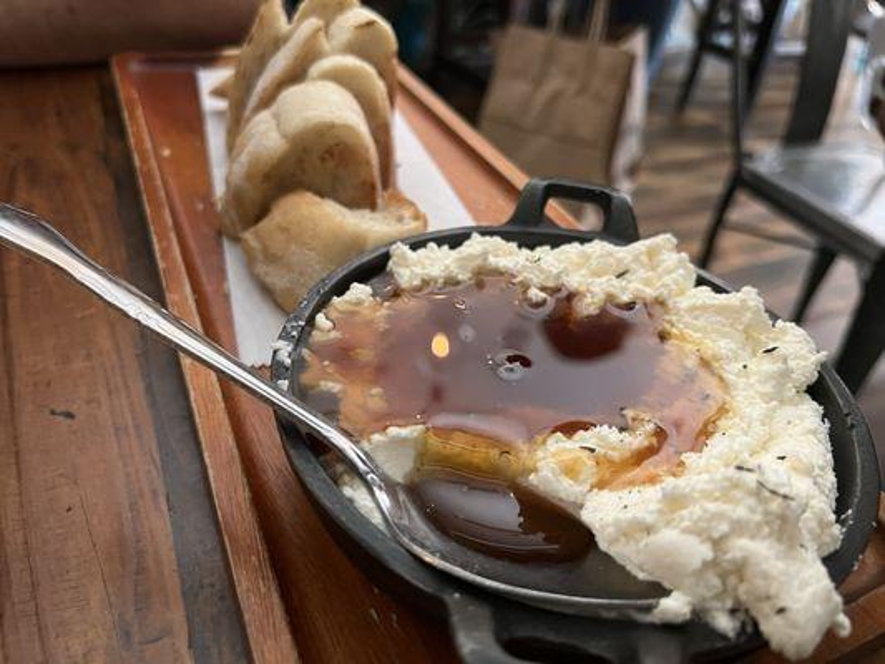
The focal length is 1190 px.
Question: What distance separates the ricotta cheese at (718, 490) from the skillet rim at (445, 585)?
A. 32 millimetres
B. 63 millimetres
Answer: B. 63 millimetres

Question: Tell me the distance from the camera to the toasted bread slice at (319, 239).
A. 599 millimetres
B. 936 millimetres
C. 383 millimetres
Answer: C. 383 millimetres

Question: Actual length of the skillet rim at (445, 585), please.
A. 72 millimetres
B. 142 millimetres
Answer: B. 142 millimetres

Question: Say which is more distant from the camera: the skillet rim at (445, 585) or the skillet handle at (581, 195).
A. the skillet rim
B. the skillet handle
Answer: B. the skillet handle

